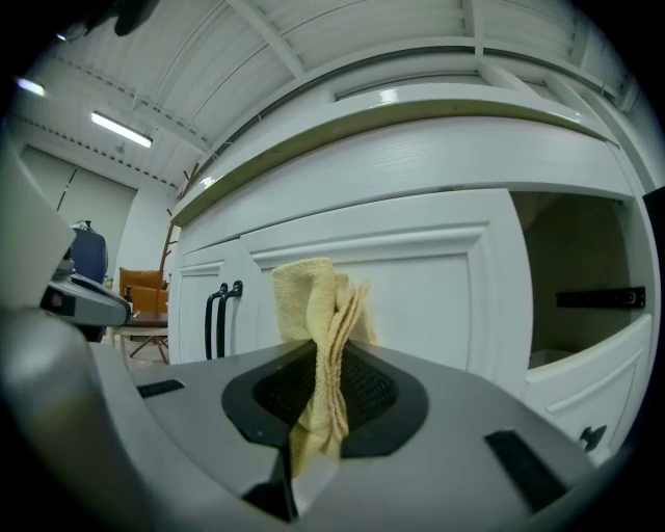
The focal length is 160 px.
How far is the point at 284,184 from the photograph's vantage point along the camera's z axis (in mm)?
177

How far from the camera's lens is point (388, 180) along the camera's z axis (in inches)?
4.87

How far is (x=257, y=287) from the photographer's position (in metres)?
0.167

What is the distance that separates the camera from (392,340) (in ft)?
0.343

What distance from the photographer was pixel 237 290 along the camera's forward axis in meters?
0.169

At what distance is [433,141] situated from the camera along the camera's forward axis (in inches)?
4.36

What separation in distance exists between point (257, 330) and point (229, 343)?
60 millimetres

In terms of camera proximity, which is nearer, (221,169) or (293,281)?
(293,281)

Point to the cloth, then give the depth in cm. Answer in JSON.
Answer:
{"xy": [327, 358], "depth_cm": 10.2}

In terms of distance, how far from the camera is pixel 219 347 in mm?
141

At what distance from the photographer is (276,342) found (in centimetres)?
14.4

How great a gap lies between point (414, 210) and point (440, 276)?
0.054 m

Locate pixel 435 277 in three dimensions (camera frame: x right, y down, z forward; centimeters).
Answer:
(7.3, 1.0, 10.0)

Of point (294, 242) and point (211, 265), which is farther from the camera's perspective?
point (211, 265)

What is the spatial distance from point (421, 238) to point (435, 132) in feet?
0.383

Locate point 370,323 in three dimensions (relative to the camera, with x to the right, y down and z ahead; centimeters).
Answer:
(2.9, 4.8, 11.8)

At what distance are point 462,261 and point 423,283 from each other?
0.033 metres

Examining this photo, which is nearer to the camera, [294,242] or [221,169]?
[294,242]
